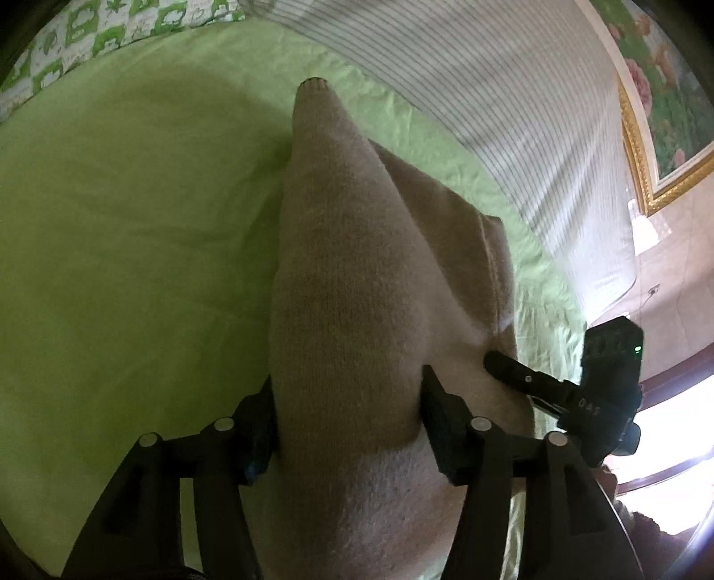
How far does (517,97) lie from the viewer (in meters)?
0.251

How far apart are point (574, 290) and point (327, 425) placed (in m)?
0.863

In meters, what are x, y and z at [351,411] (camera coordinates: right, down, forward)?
(-0.001, 0.037, 0.086)

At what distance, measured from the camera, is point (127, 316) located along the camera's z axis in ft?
0.332

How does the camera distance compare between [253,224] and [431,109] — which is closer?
[253,224]

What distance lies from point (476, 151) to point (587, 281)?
577mm

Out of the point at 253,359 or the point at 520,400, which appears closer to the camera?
the point at 253,359

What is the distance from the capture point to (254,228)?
0.160 m

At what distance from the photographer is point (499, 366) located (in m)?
0.180

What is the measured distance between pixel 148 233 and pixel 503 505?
0.606 ft

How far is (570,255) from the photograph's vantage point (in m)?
0.506

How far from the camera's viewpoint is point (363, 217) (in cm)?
11.1

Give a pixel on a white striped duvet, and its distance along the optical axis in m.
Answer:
[491, 90], 0.256 m

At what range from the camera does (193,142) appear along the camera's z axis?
14.4cm

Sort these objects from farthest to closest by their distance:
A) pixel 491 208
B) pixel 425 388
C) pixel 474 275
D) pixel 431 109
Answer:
1. pixel 491 208
2. pixel 431 109
3. pixel 474 275
4. pixel 425 388

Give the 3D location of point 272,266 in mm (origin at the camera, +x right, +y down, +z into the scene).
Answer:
(-48, -19, 160)

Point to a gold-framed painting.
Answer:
[660, 111]

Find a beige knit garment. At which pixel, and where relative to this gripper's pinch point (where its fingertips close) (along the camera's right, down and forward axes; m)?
[348, 277], offset (-0.001, -0.042, -0.030)

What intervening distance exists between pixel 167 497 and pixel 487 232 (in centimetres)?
25.4

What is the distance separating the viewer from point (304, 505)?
0.242ft

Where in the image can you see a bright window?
(668, 438)

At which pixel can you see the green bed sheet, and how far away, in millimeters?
[134, 249], 111 millimeters
